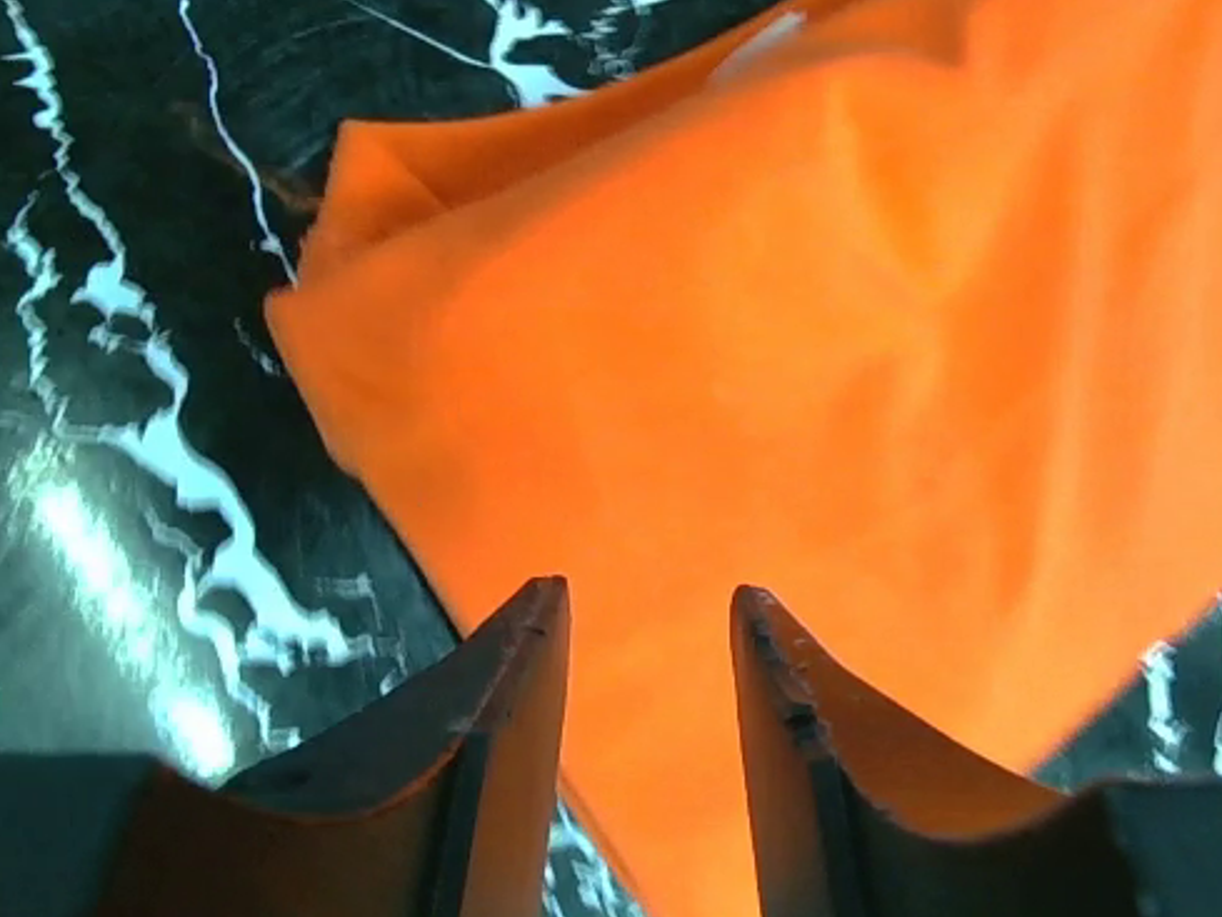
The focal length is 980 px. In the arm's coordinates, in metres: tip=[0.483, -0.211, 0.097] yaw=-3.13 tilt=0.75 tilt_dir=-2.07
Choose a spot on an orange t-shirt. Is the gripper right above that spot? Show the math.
Orange t-shirt: at (860, 316)
Spot straight below the gripper: (563, 533)
Offset right in the picture ≈ 0.062 m
Offset up in the picture ≈ 0.040 m
Picture right, in the arm's axes = (cos(yaw), sin(yaw)) = (cos(-3.13), sin(-3.13)) = (-1.000, -0.012)
Picture up, in the arm's axes = (-sin(yaw), cos(yaw)) = (0.012, -1.000)
Move = offset right · picture right + offset up · picture up = 0.062 · (-1.000, -0.012) + 0.040 · (0.012, -1.000) = (-0.062, -0.041) m
Goal = tip + move = (0.483, -0.211) + (-0.062, -0.041) = (0.421, -0.252) m
Length of the move = √((-0.062)² + (-0.041)²) = 0.074 m
Lined up (within 0.02 m)? 0.074 ≥ 0.02, so no
